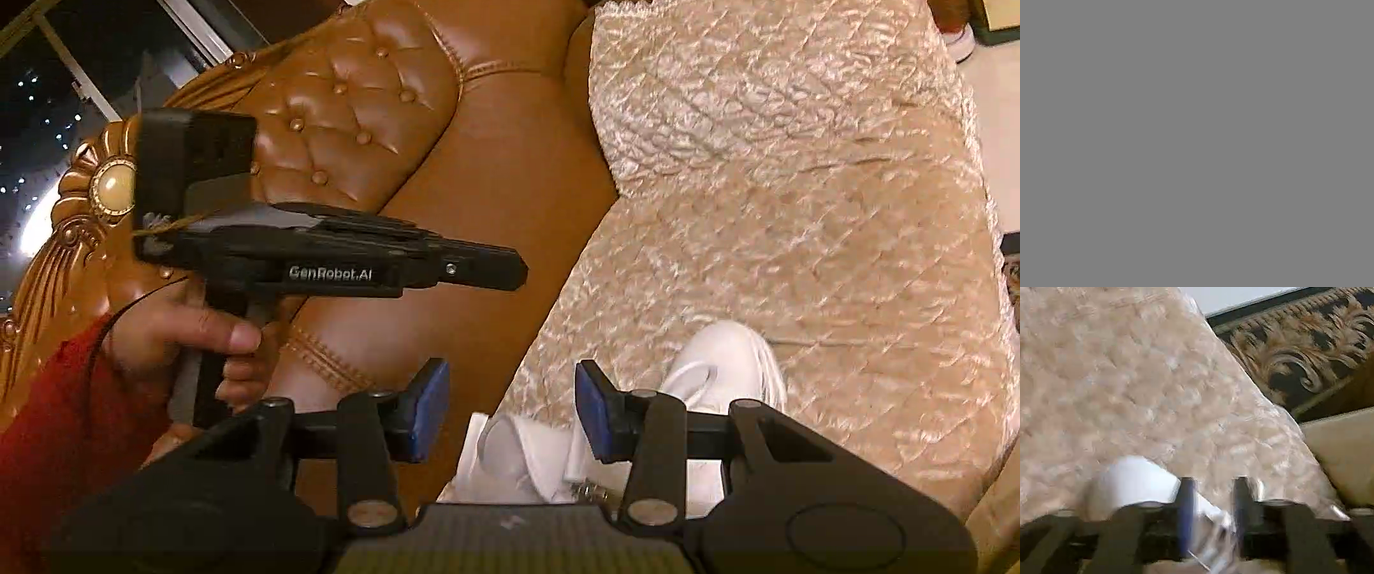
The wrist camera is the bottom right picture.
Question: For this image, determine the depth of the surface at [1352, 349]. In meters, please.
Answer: Looks like 1.158 m.

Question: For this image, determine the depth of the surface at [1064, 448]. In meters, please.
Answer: Looks like 0.394 m.

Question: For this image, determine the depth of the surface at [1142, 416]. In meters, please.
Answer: Looks like 0.432 m.

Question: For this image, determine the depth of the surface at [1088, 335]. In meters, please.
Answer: Looks like 0.476 m.

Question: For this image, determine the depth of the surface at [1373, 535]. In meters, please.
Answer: Looks like 0.079 m.

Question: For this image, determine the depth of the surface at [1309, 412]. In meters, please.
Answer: Looks like 0.983 m.

